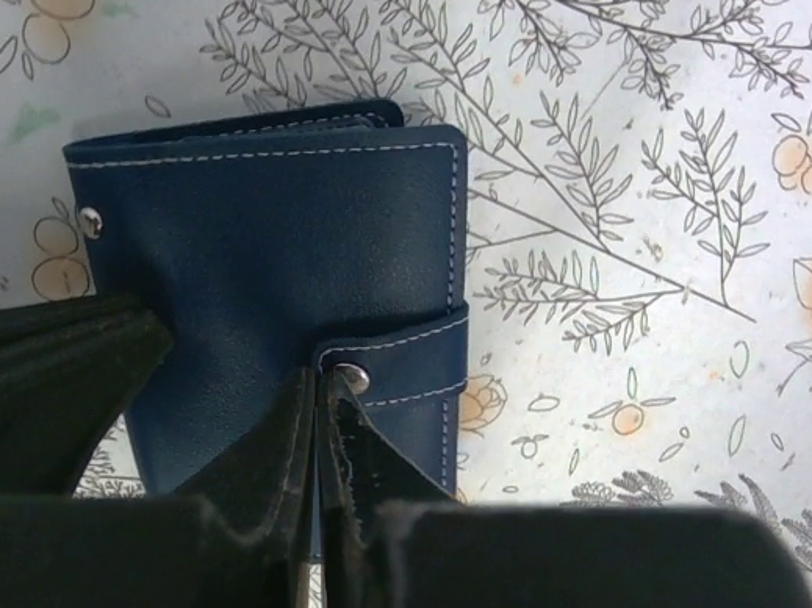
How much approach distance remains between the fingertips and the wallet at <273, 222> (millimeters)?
Approximately 23 millimeters.
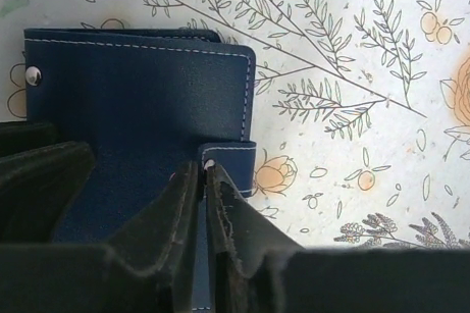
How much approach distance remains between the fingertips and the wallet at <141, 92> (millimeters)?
Approximately 31 millimeters.
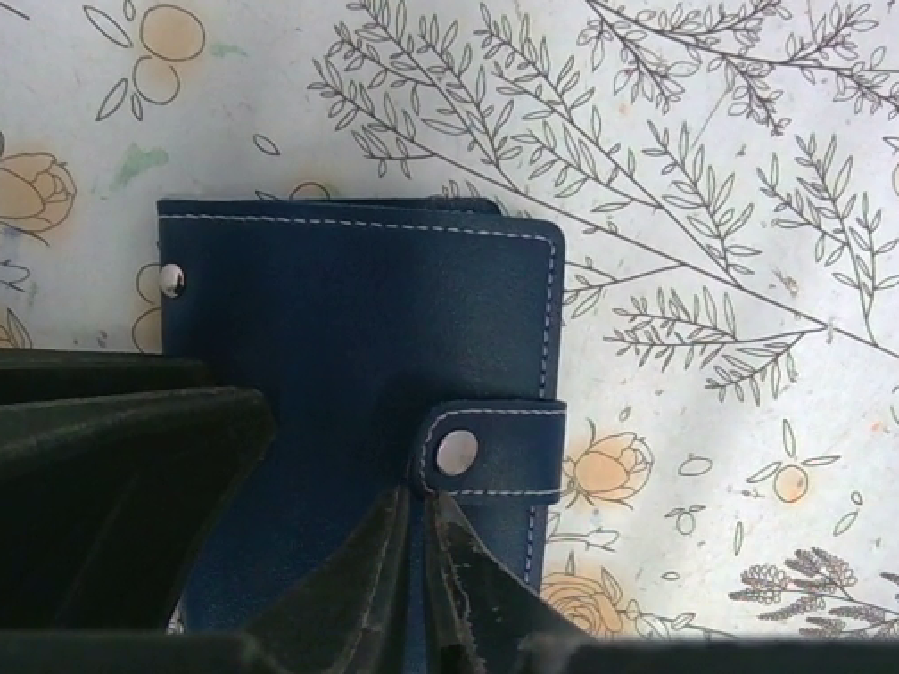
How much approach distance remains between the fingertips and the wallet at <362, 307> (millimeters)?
Approximately 33 millimeters.
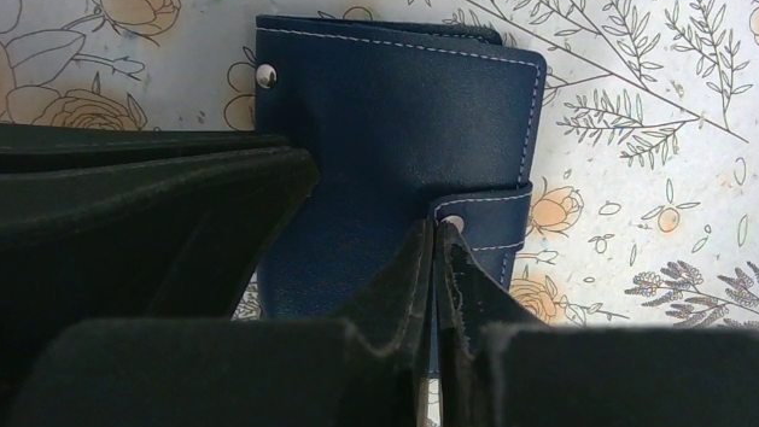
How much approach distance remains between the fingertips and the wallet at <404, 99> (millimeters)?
Approximately 28 millimeters.
